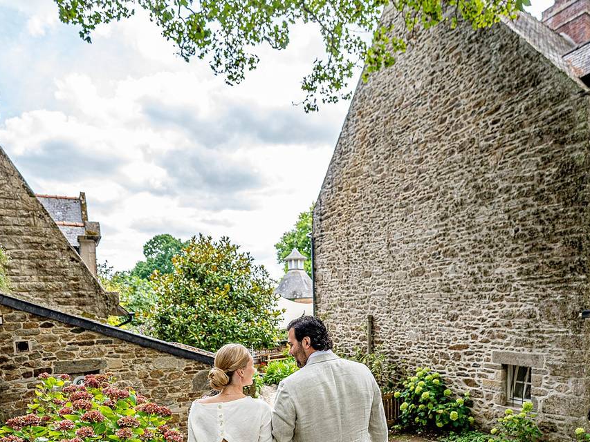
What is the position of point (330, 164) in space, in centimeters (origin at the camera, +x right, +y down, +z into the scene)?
(100, -161, 1155)

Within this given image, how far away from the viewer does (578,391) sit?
589 cm

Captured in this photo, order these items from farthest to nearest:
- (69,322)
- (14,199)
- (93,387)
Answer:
(14,199), (69,322), (93,387)

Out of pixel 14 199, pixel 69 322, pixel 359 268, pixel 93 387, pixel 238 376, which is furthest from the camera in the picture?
pixel 359 268

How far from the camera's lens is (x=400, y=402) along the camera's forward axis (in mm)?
8475

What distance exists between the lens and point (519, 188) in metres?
6.90

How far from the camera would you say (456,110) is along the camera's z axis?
26.5 feet

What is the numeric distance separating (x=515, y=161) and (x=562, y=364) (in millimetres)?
3346

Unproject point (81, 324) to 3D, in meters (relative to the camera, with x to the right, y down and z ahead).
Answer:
(-2.62, 1.28, 5.09)

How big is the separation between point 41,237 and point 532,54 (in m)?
8.80

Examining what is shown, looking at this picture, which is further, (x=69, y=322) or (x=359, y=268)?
(x=359, y=268)

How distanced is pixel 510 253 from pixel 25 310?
7222 millimetres

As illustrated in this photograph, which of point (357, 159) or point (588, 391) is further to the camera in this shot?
point (357, 159)

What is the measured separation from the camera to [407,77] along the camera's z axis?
30.2 feet

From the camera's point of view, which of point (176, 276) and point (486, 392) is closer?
point (486, 392)

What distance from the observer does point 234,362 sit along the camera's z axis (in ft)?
8.40

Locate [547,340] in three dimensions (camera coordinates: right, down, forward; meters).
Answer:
(3.96, 1.88, 6.32)

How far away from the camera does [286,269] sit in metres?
30.1

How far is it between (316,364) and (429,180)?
6.85m

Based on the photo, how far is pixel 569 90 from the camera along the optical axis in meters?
6.23

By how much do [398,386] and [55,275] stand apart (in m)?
7.21

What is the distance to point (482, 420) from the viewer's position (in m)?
7.31

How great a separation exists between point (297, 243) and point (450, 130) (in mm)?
23359
